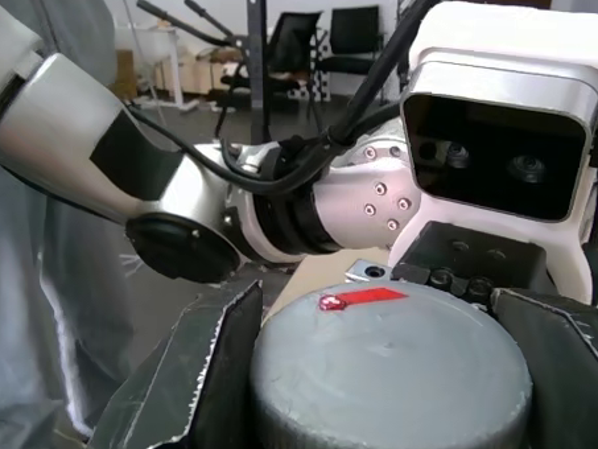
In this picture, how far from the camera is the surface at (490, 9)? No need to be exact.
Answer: Somewhere near 115 mm.
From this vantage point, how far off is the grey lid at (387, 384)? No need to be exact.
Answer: I'd say 75 mm.
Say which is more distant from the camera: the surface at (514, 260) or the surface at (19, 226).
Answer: The surface at (19, 226) sits farther back.
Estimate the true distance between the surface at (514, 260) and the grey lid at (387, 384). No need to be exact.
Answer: That's roughly 73 mm.
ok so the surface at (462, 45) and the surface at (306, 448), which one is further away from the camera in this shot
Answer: Probably the surface at (462, 45).
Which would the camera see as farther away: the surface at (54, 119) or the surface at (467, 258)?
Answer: The surface at (54, 119) is farther.
